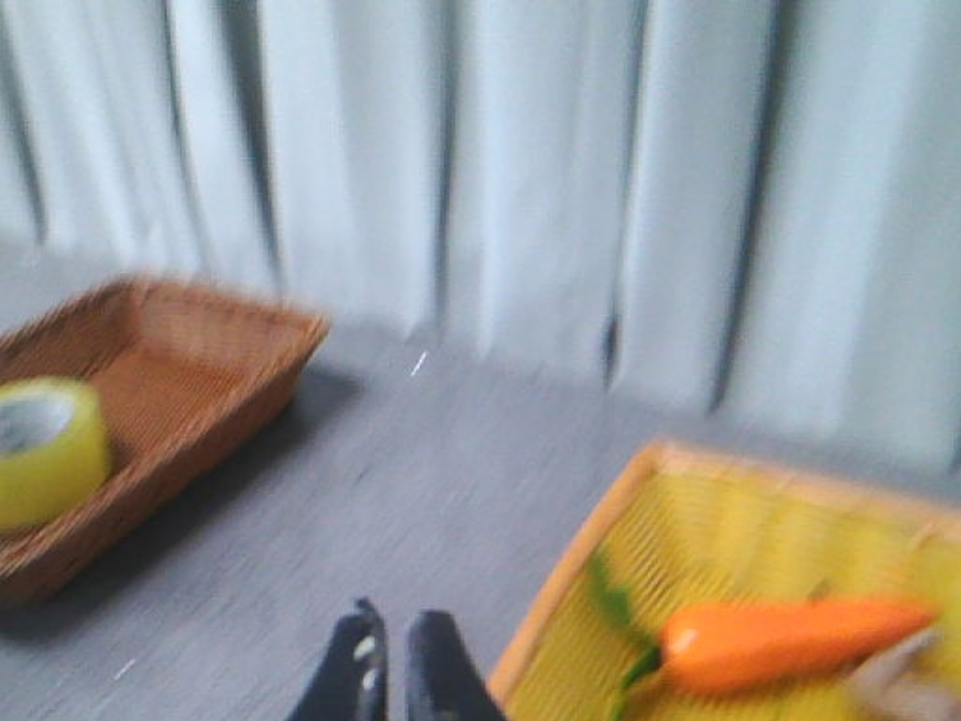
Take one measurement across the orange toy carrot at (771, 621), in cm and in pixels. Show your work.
Actual size ≈ 14.5 cm
Opposite edges: (635, 641), (917, 601)
Size in pixels = √((917 - 635)² + (641 - 601)²) = 285 px
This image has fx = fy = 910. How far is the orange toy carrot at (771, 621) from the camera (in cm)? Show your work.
Depth = focal length × actual size / size in pixels = 910 × 14.5 / 285 = 46.3 cm
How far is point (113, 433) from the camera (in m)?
0.716
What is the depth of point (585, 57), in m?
0.605
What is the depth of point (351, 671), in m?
0.095
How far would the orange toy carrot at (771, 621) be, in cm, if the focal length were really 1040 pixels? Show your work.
Depth = focal length × actual size / size in pixels = 1040 × 14.5 / 285 = 52.9 cm
